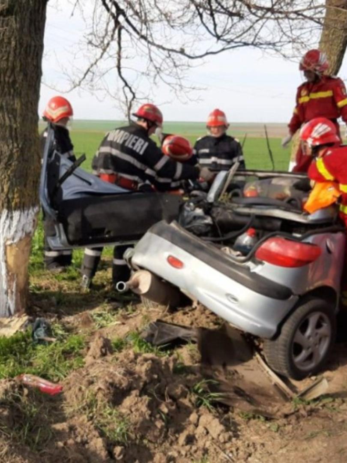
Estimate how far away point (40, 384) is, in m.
3.656
